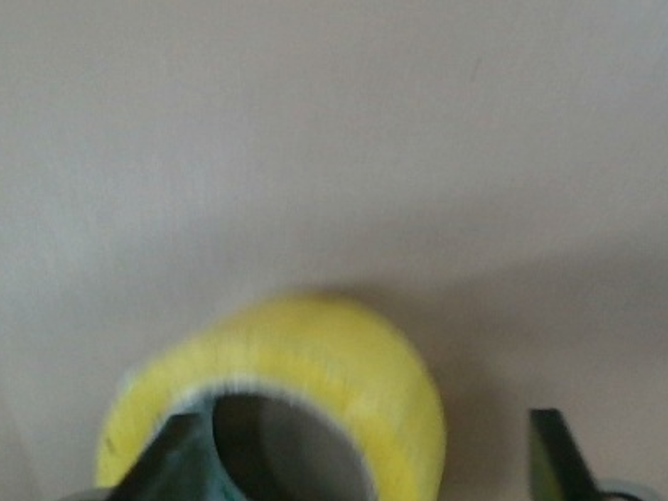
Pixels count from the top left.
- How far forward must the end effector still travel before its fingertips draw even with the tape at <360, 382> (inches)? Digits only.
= 0.7
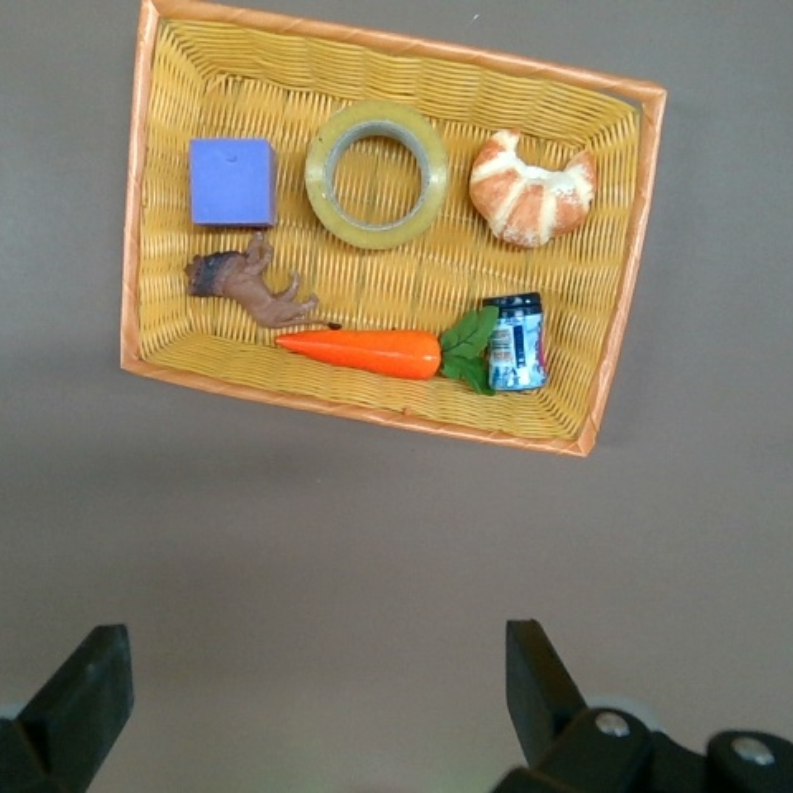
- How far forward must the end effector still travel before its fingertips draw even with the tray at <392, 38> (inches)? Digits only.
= 13.1
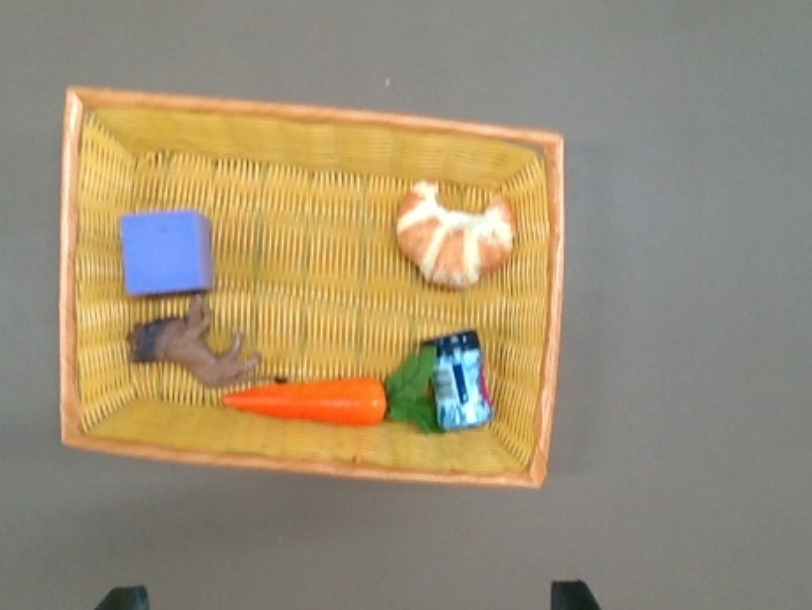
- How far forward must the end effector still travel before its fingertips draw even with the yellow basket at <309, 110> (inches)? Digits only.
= 15.4
